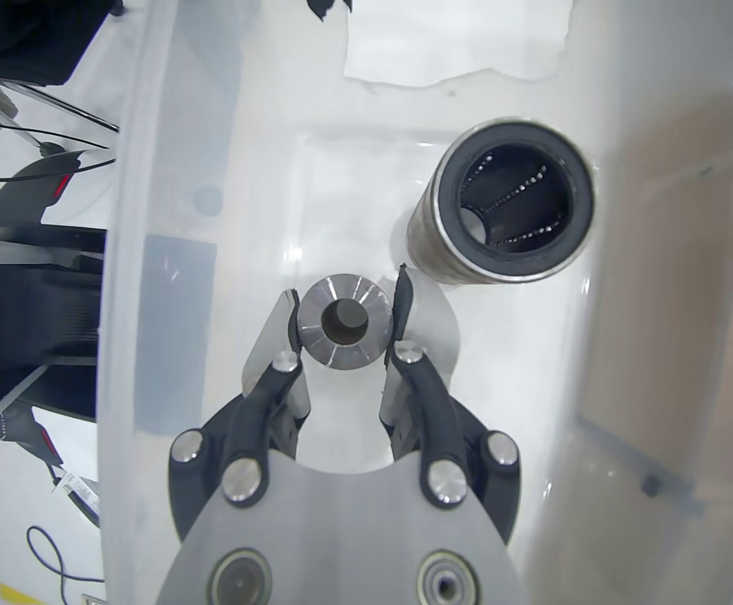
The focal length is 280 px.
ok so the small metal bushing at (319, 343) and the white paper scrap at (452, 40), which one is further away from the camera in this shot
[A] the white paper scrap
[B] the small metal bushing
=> A
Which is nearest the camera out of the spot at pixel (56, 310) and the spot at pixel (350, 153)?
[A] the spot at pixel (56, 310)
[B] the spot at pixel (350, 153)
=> B
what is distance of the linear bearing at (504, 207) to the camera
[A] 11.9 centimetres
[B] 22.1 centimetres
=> A
